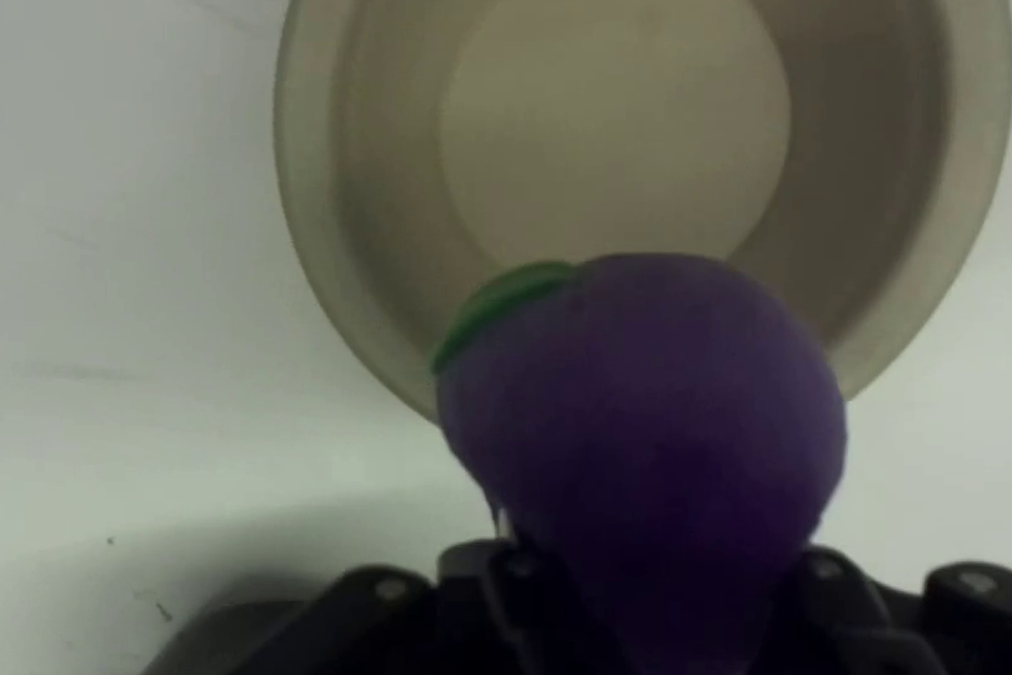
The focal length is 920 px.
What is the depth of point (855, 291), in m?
0.210
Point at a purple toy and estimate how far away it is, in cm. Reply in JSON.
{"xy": [644, 409], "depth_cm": 12.8}
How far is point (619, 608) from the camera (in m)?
0.131
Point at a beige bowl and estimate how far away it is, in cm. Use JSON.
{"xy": [744, 113], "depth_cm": 22.9}
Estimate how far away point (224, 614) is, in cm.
27.4
